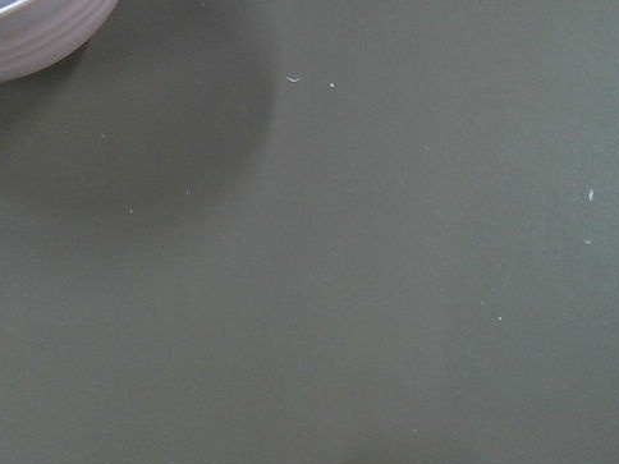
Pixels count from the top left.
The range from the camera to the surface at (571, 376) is 30.8 cm.
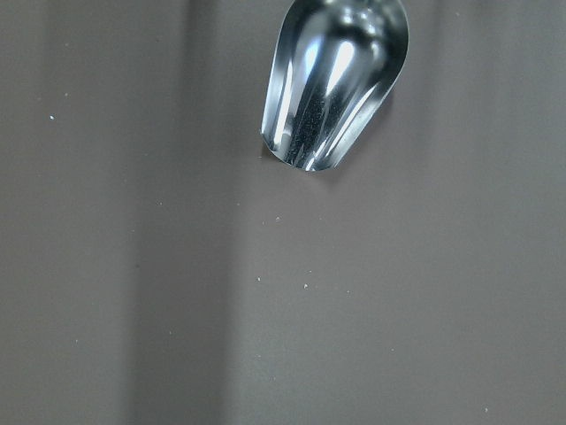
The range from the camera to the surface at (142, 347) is 35.7 cm.
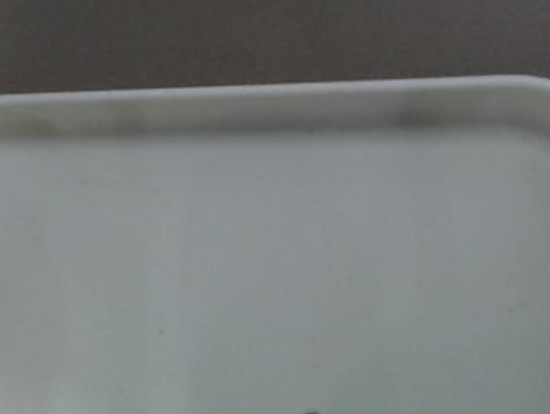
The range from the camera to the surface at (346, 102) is 19.3 cm.
